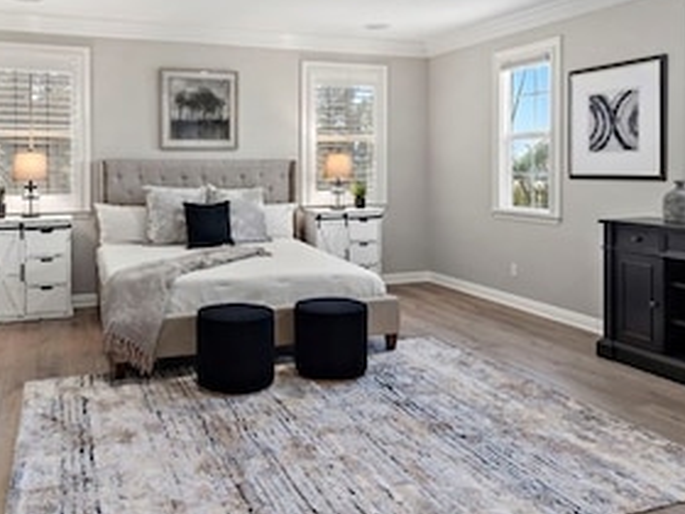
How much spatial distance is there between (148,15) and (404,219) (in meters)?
3.52

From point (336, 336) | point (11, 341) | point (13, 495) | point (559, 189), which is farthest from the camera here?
point (559, 189)

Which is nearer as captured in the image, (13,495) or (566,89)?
(13,495)

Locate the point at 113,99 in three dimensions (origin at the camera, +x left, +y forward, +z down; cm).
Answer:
(218, 599, -150)

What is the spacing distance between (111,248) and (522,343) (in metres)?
3.28

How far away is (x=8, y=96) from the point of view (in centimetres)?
564

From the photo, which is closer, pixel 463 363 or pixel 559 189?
pixel 463 363

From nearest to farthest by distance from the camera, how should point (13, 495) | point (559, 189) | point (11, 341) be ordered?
point (13, 495)
point (11, 341)
point (559, 189)

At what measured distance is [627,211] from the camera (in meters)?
5.25

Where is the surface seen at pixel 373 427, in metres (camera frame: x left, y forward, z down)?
(-0.14, 3.56, 0.85)

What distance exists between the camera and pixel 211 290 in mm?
4293

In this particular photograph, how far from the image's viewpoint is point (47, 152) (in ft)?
19.2

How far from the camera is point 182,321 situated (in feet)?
13.9

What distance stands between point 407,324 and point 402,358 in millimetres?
958

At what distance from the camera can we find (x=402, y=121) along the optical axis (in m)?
7.38

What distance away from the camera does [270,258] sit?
5.04m

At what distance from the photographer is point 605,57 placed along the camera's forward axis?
208 inches

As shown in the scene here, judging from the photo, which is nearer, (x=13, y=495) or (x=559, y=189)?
(x=13, y=495)

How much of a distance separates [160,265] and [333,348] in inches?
50.6

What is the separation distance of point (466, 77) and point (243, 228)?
2.90 m

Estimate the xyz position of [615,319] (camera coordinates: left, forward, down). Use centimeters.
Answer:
(-183, 483, 39)

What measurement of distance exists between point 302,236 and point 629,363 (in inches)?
131

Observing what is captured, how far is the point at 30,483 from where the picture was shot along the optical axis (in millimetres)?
2826
